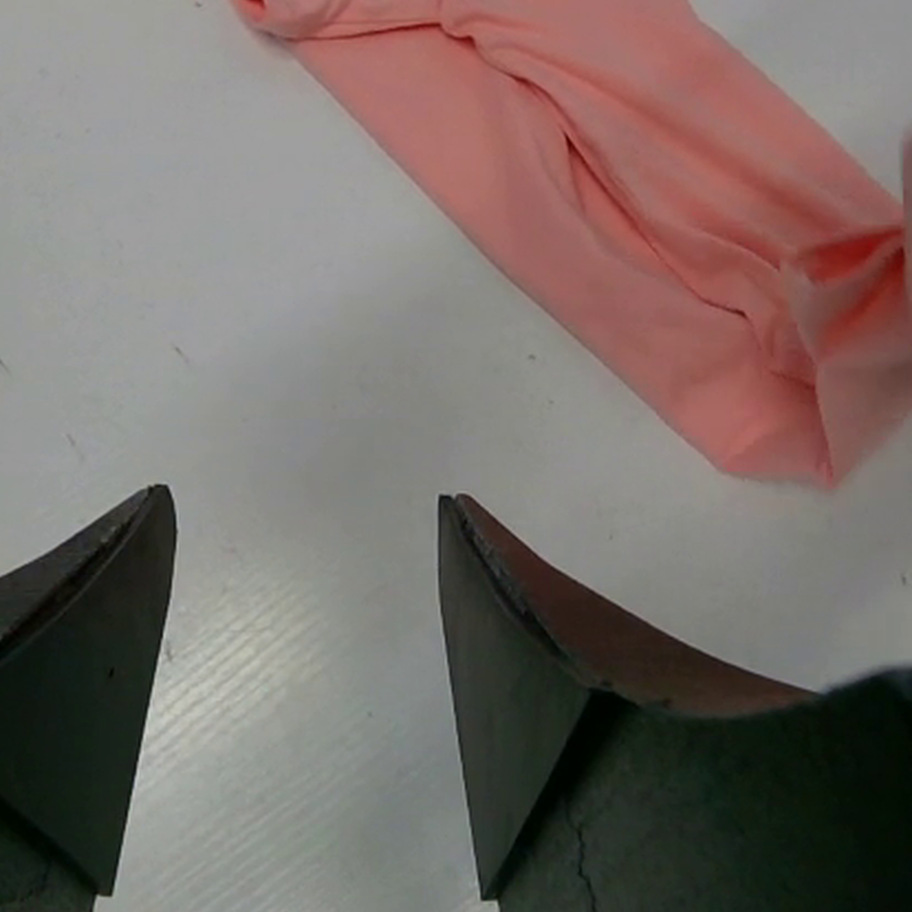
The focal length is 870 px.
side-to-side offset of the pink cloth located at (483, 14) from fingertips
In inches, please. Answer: 3.0 in right to line up with the pink cloth located at (483, 14).
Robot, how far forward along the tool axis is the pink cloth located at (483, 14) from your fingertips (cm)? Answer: 35.5 cm forward.
